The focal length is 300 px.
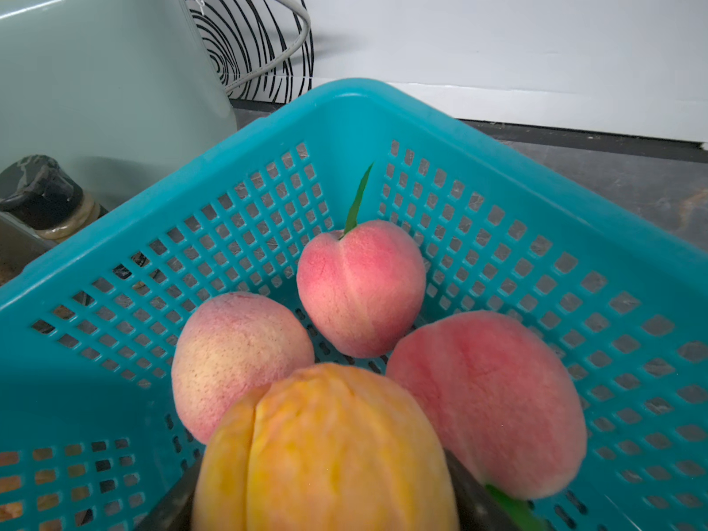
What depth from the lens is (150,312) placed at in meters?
0.162

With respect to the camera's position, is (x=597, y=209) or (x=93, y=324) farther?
(x=93, y=324)

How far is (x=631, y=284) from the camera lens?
11.4 centimetres

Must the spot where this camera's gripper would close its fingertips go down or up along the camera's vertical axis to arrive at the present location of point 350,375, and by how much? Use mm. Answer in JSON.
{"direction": "up", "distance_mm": 23}

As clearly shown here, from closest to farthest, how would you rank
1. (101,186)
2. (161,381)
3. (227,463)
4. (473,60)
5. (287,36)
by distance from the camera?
(227,463) < (161,381) < (101,186) < (473,60) < (287,36)

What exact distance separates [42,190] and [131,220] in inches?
3.18

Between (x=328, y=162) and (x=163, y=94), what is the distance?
140 mm

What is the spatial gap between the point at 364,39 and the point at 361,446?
14.18 inches

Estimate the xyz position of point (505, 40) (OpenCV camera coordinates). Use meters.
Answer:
(0.137, -0.192, 0.284)

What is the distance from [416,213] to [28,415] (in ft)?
0.728

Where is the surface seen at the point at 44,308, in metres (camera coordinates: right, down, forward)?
(-0.149, 0.019, 0.128)

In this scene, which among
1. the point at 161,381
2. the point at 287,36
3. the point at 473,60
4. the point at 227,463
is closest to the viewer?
the point at 227,463

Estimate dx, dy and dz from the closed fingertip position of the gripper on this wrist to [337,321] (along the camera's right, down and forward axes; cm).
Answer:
(-0.1, -2.3, 5.9)

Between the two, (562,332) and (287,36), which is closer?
(562,332)

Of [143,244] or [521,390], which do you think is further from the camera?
[143,244]

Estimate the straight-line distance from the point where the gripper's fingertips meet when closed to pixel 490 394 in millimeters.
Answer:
62

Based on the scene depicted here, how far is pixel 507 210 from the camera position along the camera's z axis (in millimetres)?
135

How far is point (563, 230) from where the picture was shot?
12.3 cm

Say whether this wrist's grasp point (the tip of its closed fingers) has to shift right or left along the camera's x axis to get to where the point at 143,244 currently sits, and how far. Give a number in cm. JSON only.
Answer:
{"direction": "left", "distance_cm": 10.1}

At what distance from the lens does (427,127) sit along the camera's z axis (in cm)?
14.7

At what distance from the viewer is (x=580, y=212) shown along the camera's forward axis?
0.386 feet

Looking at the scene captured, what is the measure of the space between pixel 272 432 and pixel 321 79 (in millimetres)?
380

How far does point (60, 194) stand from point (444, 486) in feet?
0.799

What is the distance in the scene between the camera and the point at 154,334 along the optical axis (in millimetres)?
170

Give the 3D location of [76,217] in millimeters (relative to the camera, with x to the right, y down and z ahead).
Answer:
(-185, -30, 180)

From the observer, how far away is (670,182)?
0.813 feet

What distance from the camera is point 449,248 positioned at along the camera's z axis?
17.0 cm
